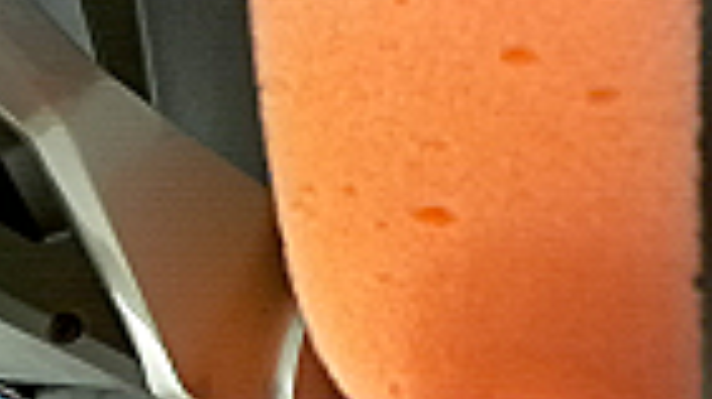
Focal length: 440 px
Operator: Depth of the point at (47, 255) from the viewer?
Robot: 12.0 centimetres
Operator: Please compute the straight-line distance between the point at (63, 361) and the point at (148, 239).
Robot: 4.3 centimetres
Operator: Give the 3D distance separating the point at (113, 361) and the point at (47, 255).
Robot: 3.4 centimetres
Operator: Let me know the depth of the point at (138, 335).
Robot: 12.3 centimetres
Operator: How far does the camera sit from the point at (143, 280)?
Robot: 12.3 centimetres
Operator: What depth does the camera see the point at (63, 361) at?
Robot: 12.7 centimetres
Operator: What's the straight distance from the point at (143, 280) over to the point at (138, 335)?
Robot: 1.6 centimetres
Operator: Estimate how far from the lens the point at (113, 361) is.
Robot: 12.4 centimetres
